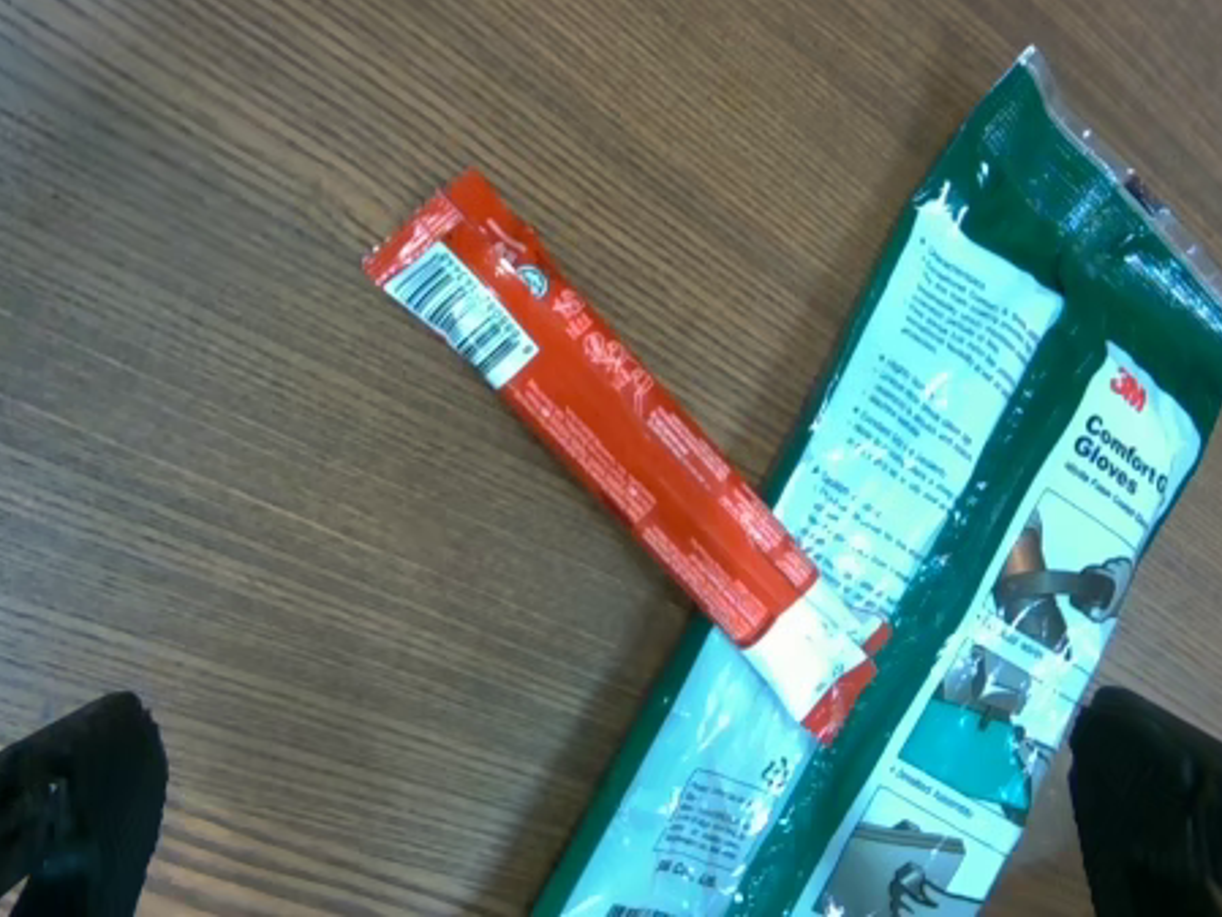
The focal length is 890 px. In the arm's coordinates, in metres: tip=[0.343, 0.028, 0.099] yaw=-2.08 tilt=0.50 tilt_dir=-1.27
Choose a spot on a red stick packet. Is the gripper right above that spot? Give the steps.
Red stick packet: at (461, 265)
Where the gripper would land: (441, 529)
Offset right in the image ≈ 0.004 m
Offset up in the image ≈ 0.059 m
Image right, in the arm's axes = (cos(yaw), sin(yaw)) = (cos(-2.08), sin(-2.08)) = (-0.487, -0.873)
Image up, in the arm's axes = (-sin(yaw), cos(yaw)) = (0.873, -0.487)
Move = offset right × image right + offset up × image up = 0.004 × (-0.487, -0.873) + 0.059 × (0.873, -0.487) = (0.050, -0.032) m
Target = tip + move = (0.343, 0.028) + (0.050, -0.032) = (0.393, -0.004) m
Distance to move = √(0.050² + (-0.032)²) = 0.059 m
Lined up (within 0.02 m)? 0.059 ≥ 0.02, so no
